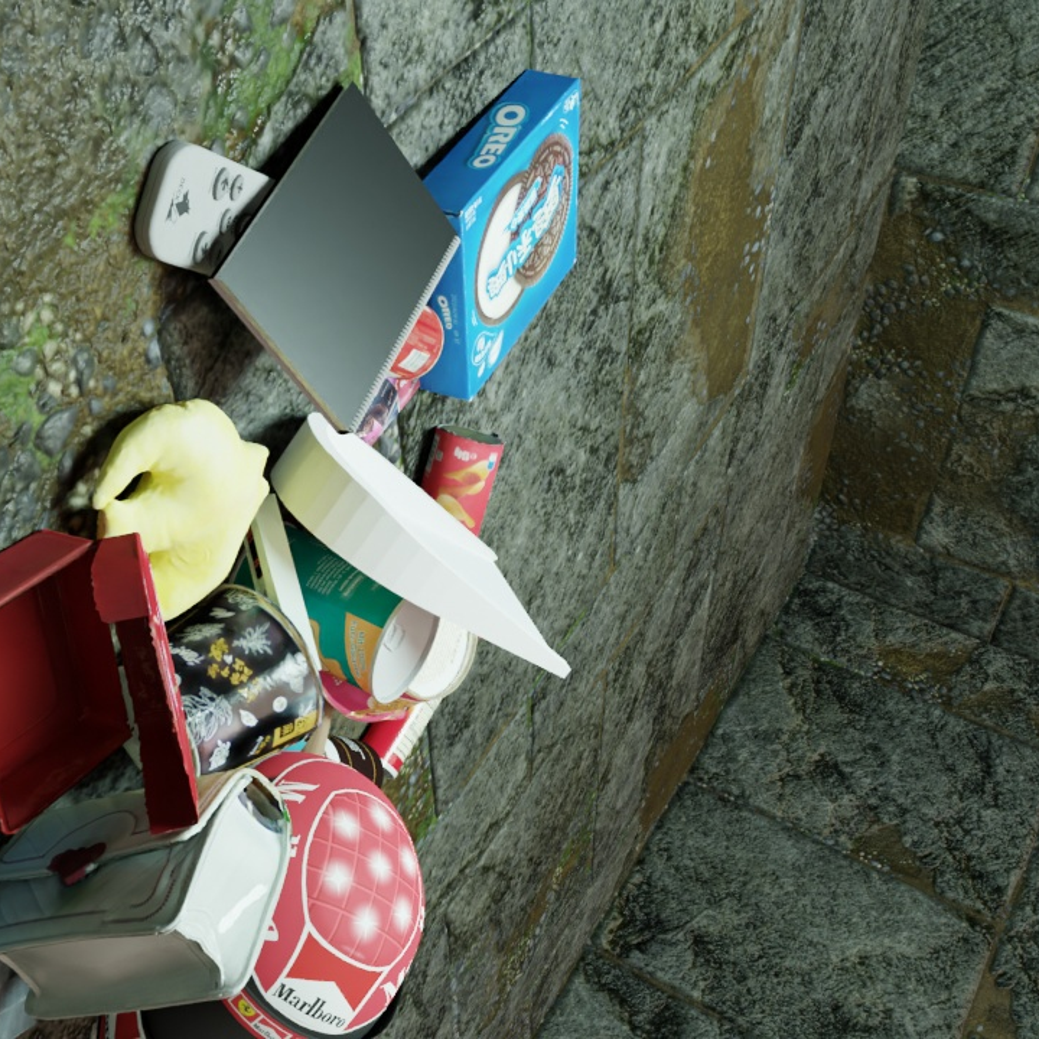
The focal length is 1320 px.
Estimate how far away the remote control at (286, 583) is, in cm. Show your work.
Opposite edges: (269, 494), (319, 670)
True size across the line of sight: about 13.9 cm
Size in the image = sqrt((319 - 269)^2 + (670 - 494)^2) = 183 px
Distance = focal length * true size / size in the image = 1320 * 13.9 / 183 = 100.3 cm
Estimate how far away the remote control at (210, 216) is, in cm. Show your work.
Opposite edges: (219, 154), (171, 266)
True size across the line of sight: about 7.9 cm
Size in the image = sqrt((219 - 171)^2 + (266 - 154)^2) = 122 px
Distance = focal length * true size / size in the image = 1320 * 7.9 / 122 = 85.5 cm
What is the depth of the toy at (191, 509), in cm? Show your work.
Opposite edges: (99, 536), (237, 430)
True size across the line of sight: about 12.0 cm
Size in the image = sqrt((237 - 99)^2 + (536 - 430)^2) = 174 px
Distance = focal length * true size / size in the image = 1320 * 12.0 / 174 = 91.0 cm
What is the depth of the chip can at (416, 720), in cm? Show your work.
Opposite edges: (474, 635), (382, 768)
True size across the line of sight: about 17.4 cm
Size in the image = sqrt((474 - 382)^2 + (768 - 635)^2) = 162 px
Distance = focal length * true size / size in the image = 1320 * 17.4 / 162 = 141.8 cm
